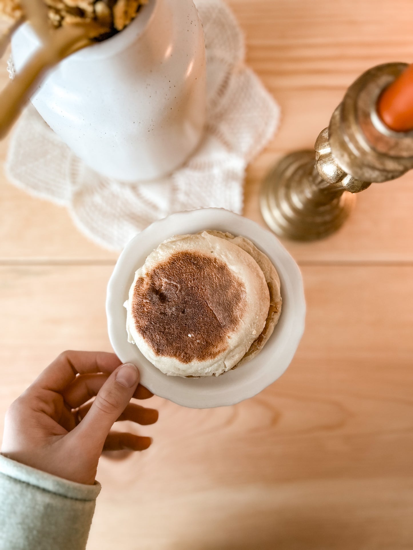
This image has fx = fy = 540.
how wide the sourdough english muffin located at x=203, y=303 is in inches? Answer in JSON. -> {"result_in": 3.9}
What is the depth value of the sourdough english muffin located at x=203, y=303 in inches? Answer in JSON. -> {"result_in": 14.7}
